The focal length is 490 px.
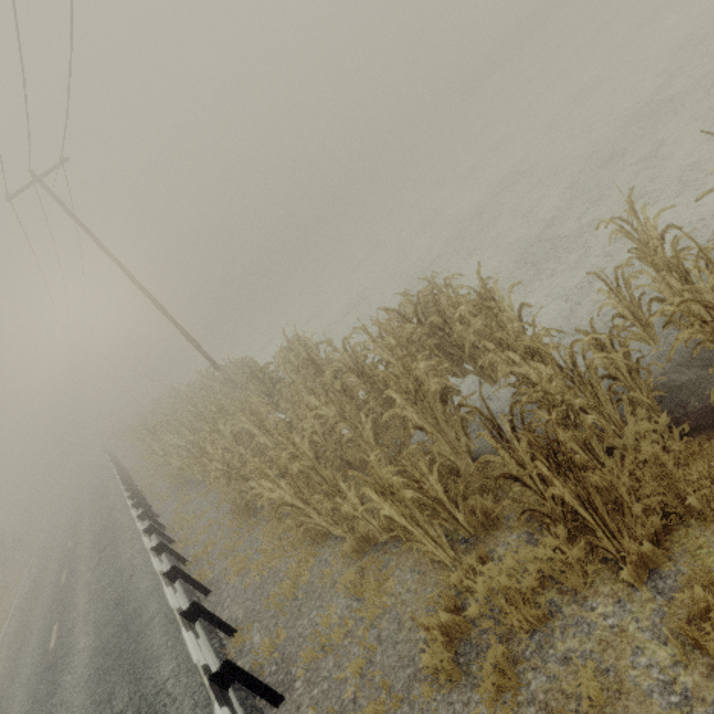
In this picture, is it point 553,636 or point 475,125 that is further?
point 475,125

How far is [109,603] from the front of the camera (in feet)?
40.6

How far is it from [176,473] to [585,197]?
14.9 metres

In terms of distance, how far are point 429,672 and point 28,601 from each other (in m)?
23.5

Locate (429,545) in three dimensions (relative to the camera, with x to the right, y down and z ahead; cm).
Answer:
(78, 206, 528)

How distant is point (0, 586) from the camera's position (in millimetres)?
30201

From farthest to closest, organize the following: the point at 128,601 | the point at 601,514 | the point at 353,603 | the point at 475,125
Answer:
the point at 475,125 → the point at 128,601 → the point at 353,603 → the point at 601,514

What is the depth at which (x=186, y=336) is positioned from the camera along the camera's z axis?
22.1m

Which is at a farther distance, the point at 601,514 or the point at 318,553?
the point at 318,553

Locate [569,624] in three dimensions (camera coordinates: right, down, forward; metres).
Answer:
(1.76, 2.23, 4.02)

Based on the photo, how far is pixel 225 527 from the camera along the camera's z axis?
1122 centimetres

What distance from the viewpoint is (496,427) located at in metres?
4.44

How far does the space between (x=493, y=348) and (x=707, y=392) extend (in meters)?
2.20

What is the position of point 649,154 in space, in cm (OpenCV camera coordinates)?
(618, -427, 1060)

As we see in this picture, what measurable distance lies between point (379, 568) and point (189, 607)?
3.08 m

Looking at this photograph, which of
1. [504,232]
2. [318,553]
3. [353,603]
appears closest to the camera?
[353,603]

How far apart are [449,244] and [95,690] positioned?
14.9 metres

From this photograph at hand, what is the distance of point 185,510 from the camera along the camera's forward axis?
1458 centimetres

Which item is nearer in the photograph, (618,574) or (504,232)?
(618,574)
